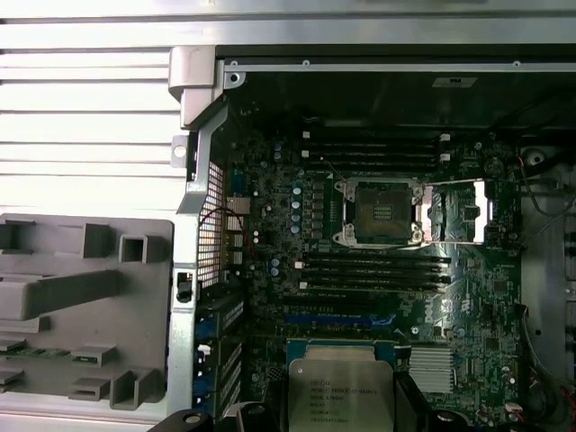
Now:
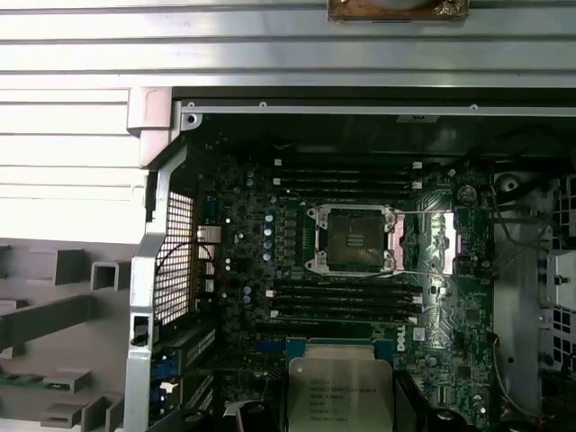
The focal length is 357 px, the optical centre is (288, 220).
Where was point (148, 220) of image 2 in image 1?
[188, 180]
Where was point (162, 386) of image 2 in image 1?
[200, 348]
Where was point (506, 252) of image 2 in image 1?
[533, 224]
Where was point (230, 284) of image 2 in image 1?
[259, 257]
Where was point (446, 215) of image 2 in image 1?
[477, 184]
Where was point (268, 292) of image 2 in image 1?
[297, 264]
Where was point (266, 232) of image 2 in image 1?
[294, 205]
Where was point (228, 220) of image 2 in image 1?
[255, 193]
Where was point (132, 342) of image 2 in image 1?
[177, 297]
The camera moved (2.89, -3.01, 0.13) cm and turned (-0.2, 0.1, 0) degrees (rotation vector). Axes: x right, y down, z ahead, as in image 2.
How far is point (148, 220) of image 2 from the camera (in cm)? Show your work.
Match in image 1: (188, 180)
Lens distortion: small
Without the rotation = (188, 180) rotated by (0.2, -0.1, 0) degrees = (187, 179)
Shift in y = 179 - 220 = -41 px
Pixels from centre = 179 - 220 = -41 px
Depth = (focal length * move down - pixels from centre * move ahead) / shift = (357 * (-3.01) - (-41) * 0.13) / (-41) = (-1074.57 - (-5.33)) / (-41) = -1069.24 / (-41) = 26.1 cm
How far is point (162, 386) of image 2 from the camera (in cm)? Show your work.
Match in image 1: (200, 348)
Lens distortion: small
Without the rotation = (200, 348) rotated by (0.2, -0.1, 0) degrees = (199, 347)
Shift in y = 347 - 386 = -39 px
Pixels from centre = 347 - 220 = 127 px
Depth = (focal length * move down - pixels from centre * move ahead) / shift = (357 * (-3.01) - 127 * 0.13) / (-39) = (-1074.57 - 16.51) / (-39) = -1091.08 / (-39) = 28.0 cm
